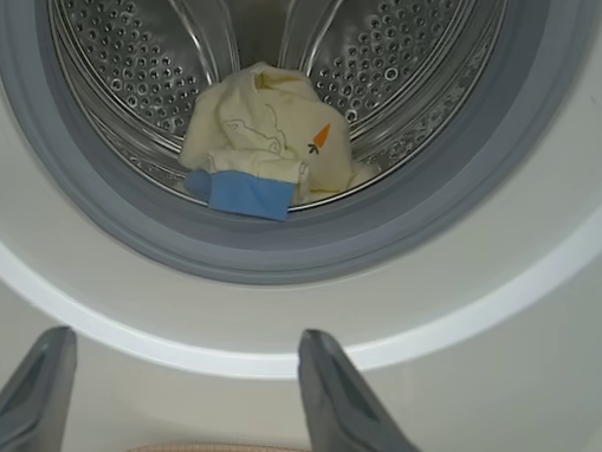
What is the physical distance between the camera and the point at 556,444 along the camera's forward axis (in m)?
0.487

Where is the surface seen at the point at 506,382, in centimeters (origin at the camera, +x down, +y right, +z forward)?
(11.5, 14.6, 44.5)

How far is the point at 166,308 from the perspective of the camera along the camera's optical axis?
412mm

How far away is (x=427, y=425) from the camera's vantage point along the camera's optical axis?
1.531 ft

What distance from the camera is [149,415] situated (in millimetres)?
445

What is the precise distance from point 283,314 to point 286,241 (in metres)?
0.056

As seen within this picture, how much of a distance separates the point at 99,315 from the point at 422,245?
23.3 centimetres

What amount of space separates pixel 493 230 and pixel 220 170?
0.196 meters

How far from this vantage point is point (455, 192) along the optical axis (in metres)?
0.378

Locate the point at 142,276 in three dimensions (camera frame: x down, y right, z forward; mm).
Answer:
(36, -112, 396)

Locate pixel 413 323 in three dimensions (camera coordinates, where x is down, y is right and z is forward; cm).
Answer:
(7.1, 7.8, 43.1)

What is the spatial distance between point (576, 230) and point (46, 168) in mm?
332

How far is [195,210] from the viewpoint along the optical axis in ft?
1.395

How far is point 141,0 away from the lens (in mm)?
563

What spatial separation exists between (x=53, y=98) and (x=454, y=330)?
1.007 ft

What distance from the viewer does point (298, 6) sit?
0.638 m

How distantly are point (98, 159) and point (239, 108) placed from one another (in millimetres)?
194

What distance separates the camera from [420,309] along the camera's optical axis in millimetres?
425
